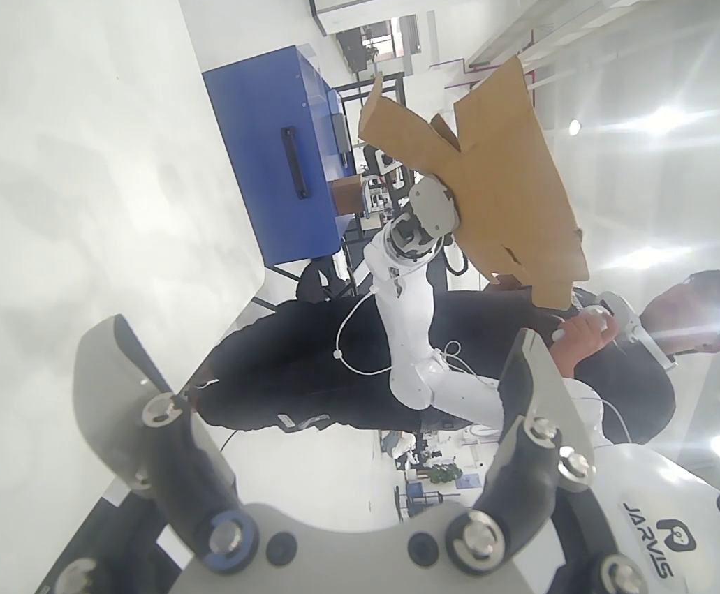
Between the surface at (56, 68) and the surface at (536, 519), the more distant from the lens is the surface at (56, 68).
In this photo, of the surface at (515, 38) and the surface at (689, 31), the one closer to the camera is the surface at (689, 31).
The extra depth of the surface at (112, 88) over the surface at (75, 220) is 2.7 in.
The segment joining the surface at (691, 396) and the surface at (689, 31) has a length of 186.1 in.
